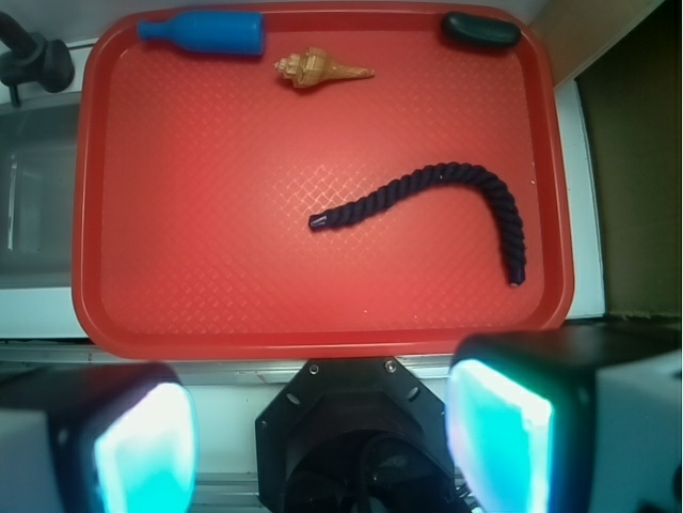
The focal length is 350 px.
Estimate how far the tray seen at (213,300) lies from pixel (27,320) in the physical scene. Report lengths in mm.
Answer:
I'd say 176 millimeters.
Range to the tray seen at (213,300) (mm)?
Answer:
300 millimeters.
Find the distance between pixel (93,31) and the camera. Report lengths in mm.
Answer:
Looks like 314 millimeters.
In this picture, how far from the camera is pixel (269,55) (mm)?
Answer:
Around 319 millimeters.
